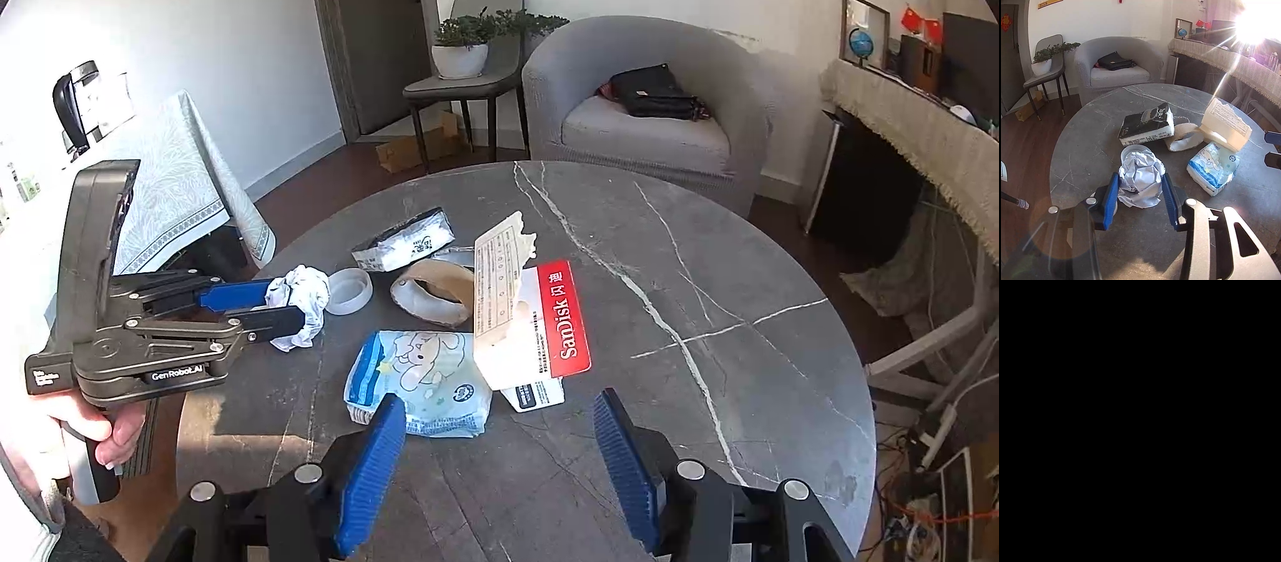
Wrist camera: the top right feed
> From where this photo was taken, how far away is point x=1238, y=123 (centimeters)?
14.7 cm.
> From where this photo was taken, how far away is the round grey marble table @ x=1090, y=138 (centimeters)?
19.8 cm.
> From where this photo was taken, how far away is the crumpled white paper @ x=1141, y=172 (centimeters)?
11.2 cm.
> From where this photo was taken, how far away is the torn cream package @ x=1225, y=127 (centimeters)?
15.7 cm.
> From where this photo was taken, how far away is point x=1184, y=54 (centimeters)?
117.2 cm.
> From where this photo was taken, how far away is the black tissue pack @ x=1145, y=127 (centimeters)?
16.7 cm.
